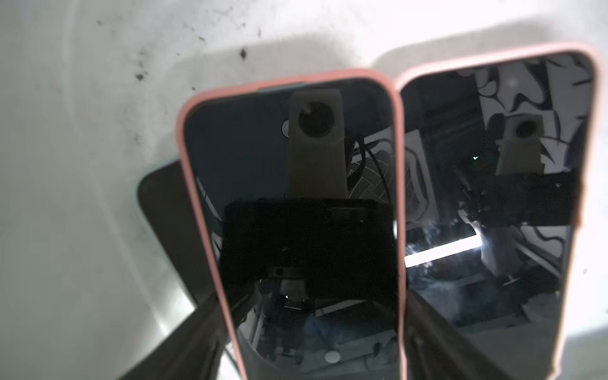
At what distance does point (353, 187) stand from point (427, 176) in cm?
3.1

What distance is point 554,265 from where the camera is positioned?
97mm

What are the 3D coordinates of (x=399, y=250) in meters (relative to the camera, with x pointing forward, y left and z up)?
(0.084, -0.036, -0.025)

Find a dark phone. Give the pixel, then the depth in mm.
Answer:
[157, 204], 98 mm

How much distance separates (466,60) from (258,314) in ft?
0.395

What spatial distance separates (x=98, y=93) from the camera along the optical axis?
0.085m

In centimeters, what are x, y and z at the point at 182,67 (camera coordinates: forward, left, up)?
(8.2, 4.9, 4.2)

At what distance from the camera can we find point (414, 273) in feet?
0.328

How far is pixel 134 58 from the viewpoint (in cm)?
8.1

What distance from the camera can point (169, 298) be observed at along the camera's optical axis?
4.35 inches

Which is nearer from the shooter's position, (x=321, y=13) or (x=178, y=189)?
(x=321, y=13)

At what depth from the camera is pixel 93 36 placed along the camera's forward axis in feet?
0.260

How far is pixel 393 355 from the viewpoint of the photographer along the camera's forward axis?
9.0cm

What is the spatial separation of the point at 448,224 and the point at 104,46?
15.4 centimetres

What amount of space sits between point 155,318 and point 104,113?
98mm

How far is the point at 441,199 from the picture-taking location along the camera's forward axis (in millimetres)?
90
